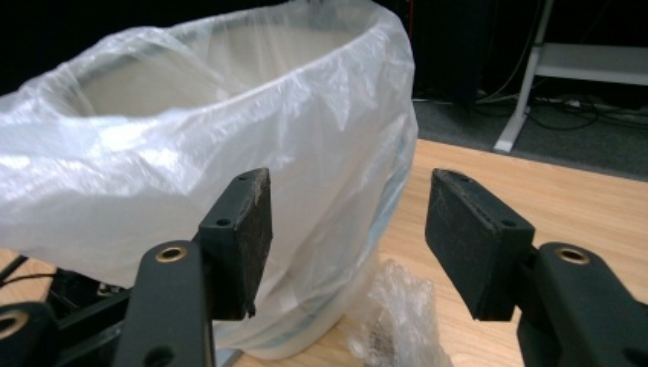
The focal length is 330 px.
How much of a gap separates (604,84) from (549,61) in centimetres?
42.4

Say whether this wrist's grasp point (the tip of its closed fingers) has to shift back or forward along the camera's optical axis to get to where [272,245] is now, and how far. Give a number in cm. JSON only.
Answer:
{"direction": "forward", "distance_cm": 5.1}

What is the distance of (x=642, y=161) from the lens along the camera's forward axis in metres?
1.32

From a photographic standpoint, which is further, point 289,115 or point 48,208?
point 289,115

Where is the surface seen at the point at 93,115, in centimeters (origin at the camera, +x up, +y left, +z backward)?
(4.6, 15.7, -22.6)

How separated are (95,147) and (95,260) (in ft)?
0.14

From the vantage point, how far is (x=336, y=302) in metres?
0.28

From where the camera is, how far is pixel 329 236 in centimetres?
20.7

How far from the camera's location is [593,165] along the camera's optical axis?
1.34 m

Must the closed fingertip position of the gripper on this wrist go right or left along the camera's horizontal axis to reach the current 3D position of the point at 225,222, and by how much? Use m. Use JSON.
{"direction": "left", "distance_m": 0.031}

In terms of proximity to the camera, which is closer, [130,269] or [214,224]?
[214,224]

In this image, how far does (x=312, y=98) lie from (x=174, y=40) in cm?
19.0

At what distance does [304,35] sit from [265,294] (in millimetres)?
210

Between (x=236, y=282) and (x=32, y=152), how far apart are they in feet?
0.31

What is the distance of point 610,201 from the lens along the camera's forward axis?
380 millimetres

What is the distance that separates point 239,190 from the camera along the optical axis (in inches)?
3.49

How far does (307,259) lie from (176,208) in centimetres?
10.5

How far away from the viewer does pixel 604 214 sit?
366 millimetres

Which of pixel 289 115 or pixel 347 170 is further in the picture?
pixel 347 170

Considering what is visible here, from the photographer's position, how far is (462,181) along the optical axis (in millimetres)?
95

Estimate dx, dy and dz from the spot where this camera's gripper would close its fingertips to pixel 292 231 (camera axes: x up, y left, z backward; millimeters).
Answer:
(-17, 24, -53)

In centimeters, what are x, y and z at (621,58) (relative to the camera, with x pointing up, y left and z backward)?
(51.4, -122.9, -136.3)

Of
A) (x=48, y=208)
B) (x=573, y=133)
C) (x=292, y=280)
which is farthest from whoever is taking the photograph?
(x=573, y=133)

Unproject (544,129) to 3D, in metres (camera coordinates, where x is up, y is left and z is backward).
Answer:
(0.259, -1.060, -1.578)

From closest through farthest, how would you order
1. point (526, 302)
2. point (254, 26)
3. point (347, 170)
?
point (526, 302)
point (347, 170)
point (254, 26)

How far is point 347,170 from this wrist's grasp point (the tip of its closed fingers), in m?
0.06

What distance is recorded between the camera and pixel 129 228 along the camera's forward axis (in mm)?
118
